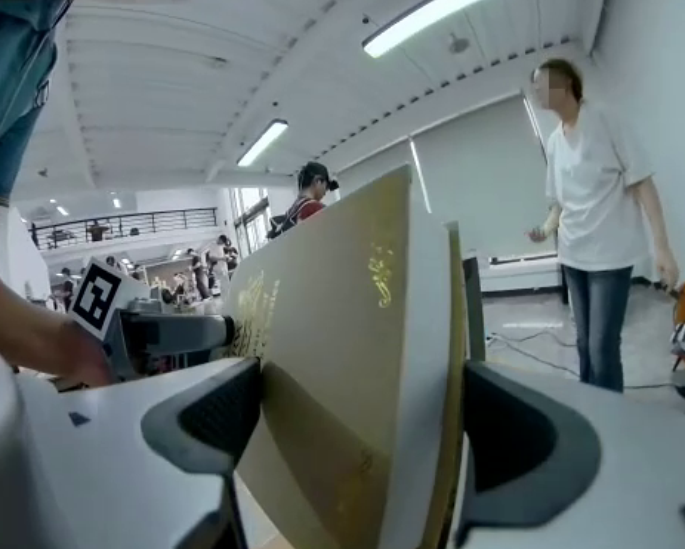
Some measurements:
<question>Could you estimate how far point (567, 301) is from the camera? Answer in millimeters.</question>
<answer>Close to 1760 millimeters.</answer>
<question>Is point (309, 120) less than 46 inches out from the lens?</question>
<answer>no</answer>
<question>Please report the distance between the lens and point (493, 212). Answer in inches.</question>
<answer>Point (493, 212) sits about 100.9 inches away.</answer>
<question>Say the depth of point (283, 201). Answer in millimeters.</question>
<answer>Depth: 4946 millimeters.</answer>
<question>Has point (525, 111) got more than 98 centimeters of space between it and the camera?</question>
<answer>yes</answer>
